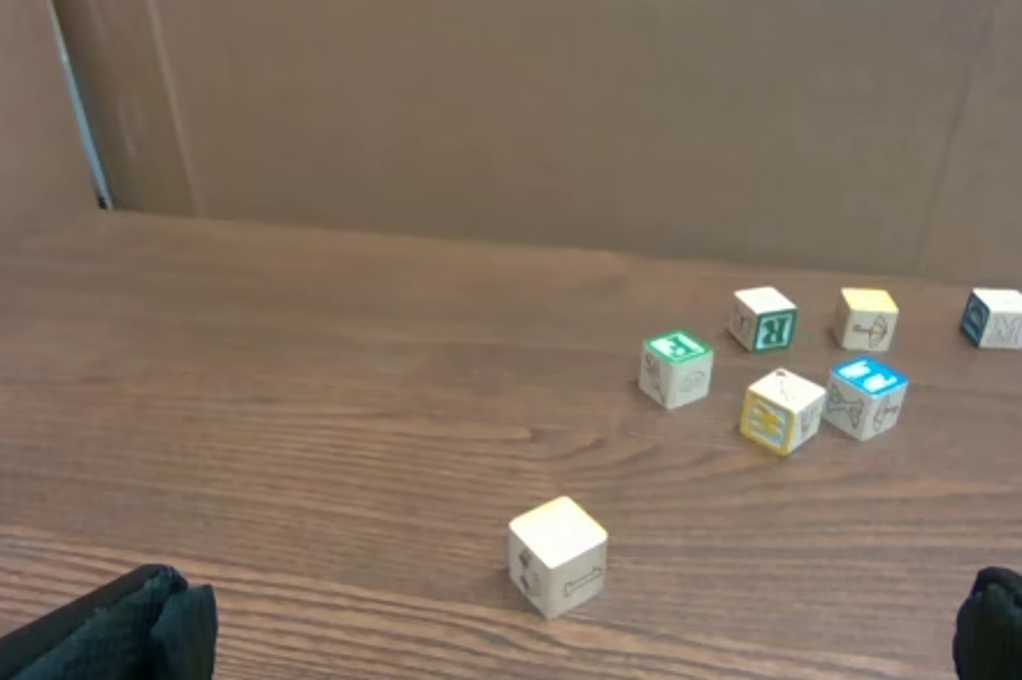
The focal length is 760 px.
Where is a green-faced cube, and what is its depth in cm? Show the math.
Pixel: (674, 353)
Opposite edges: (675, 330), (675, 407)
Span in pixels = 407 - 330 = 77 px
True span ~ 4.3 cm
Distance from the camera = focal length * true span / span in pixels = 760 * 4.3 / 77 = 42.4 cm
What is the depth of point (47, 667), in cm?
7.0
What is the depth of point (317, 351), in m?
0.476
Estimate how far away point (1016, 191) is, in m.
0.552
